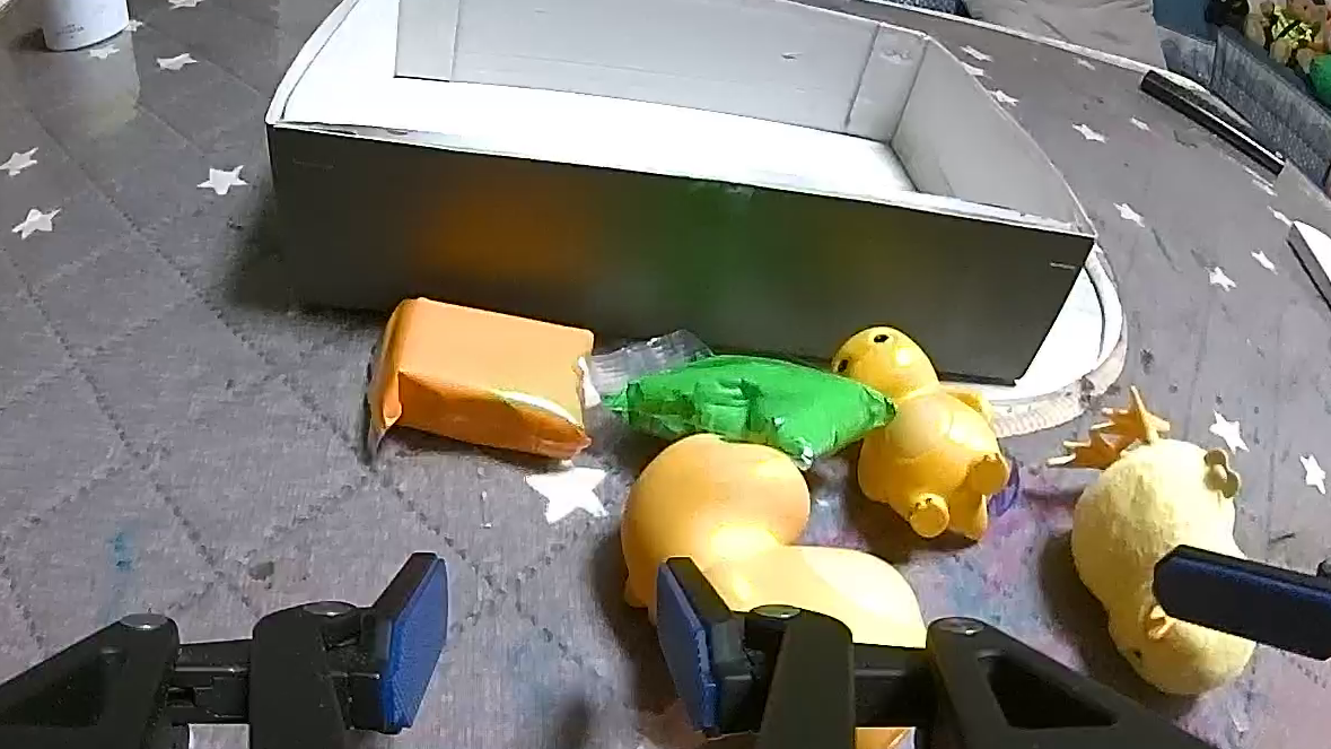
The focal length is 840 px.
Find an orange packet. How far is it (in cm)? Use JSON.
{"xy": [480, 375], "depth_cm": 23.6}
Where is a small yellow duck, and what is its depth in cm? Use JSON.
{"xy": [920, 436], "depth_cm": 21.8}
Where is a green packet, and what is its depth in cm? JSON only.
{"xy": [746, 402], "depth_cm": 21.4}
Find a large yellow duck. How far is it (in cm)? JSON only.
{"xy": [729, 525], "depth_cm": 18.6}
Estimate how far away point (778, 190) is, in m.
0.237
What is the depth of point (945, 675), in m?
0.082
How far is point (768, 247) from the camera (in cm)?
25.3
